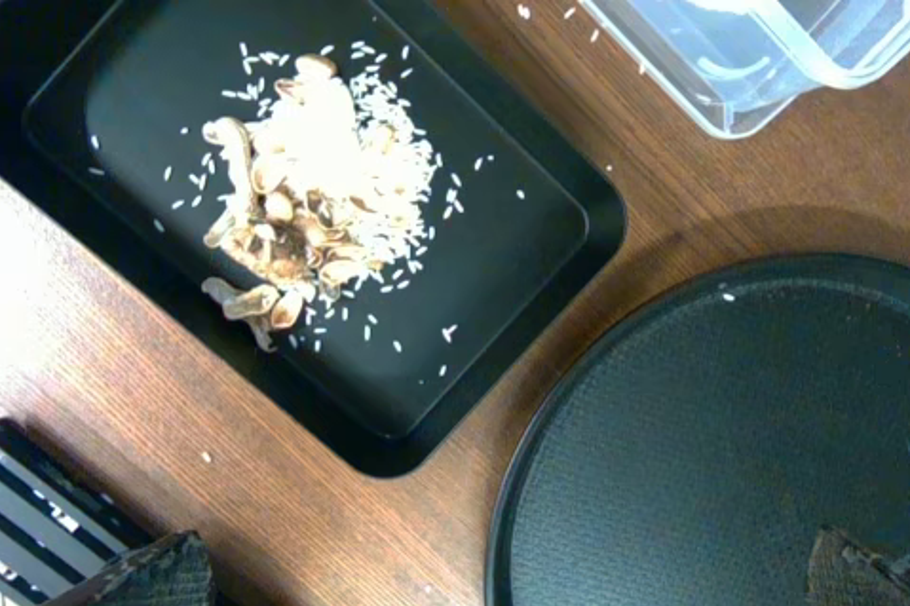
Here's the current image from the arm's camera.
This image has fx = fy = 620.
Along the tool axis, the shallow black tray @ (67, 73) sits beyond the tool tip by 259 mm.
You point straight at the shallow black tray @ (67, 73) after moving 221 mm left and 59 mm up.
